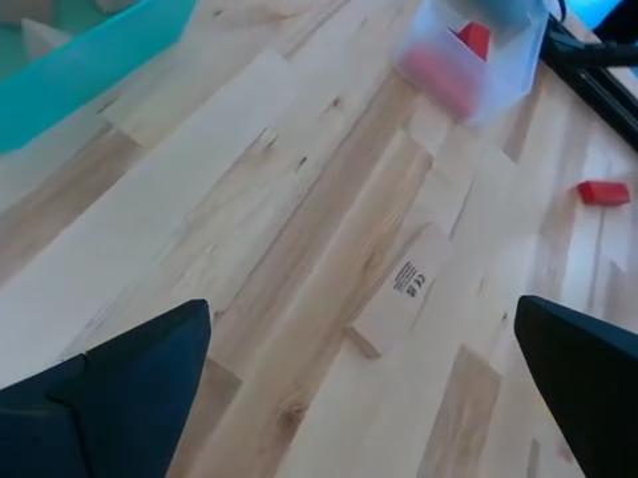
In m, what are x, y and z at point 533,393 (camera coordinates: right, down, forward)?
(0.177, 0.128, 0.350)

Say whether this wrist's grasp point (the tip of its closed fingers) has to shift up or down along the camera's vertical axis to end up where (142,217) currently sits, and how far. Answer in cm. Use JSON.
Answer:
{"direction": "up", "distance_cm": 3.4}

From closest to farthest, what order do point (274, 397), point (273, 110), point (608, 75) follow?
point (274, 397), point (273, 110), point (608, 75)

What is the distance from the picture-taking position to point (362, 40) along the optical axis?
0.419 metres

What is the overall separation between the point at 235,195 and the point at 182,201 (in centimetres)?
3.6

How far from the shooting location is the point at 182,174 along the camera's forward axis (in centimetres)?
28.4

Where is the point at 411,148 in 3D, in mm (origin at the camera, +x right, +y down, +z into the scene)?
(84, -83, 393)

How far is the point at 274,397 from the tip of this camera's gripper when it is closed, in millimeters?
171

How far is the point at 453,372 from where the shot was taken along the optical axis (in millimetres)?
322

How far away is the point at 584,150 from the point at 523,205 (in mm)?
176

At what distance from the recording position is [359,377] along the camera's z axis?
287mm

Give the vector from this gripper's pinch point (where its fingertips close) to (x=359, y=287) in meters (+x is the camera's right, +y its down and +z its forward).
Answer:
(0.018, 0.015, 0.204)

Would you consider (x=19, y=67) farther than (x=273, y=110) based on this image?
No

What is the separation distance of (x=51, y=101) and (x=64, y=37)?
0.051 m

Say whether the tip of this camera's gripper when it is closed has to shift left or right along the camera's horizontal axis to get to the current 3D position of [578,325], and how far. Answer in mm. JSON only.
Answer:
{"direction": "right", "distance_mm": 41}

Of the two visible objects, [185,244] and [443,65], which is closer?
[185,244]

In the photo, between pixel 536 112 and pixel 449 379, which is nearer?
pixel 449 379

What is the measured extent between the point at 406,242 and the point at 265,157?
130mm

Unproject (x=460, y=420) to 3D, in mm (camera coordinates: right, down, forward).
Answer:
(103, 132, 310)

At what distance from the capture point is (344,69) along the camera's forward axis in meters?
0.392

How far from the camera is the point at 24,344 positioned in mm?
213

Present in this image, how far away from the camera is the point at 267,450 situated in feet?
0.804

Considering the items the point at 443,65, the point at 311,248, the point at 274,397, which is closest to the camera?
the point at 274,397

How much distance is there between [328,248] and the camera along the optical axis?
313 millimetres

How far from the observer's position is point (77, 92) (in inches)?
9.95

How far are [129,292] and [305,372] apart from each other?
0.379ft

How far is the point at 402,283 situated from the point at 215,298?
0.133 meters
